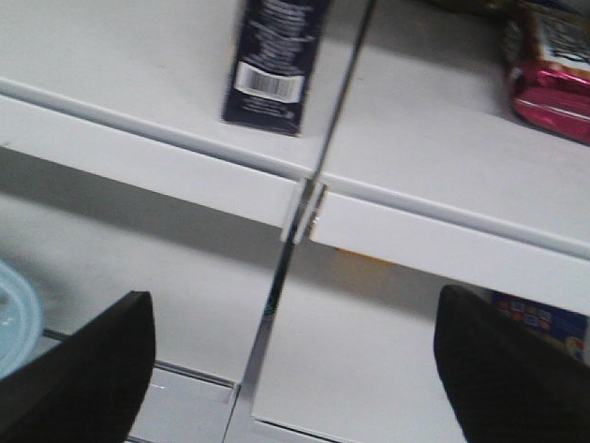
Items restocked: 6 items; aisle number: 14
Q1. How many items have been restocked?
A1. 6 items

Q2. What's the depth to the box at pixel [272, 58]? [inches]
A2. Roughly 8.3 inches.

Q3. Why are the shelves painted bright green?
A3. The shelves aren't green; they are white.

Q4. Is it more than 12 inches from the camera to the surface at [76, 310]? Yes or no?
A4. Yes.

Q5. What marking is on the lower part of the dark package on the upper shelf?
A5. It has a white barcode label with dark vertical lines.

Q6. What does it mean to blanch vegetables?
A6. Boil them briefly, then cool them in ice water

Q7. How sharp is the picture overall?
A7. Somewhat blurry and soft

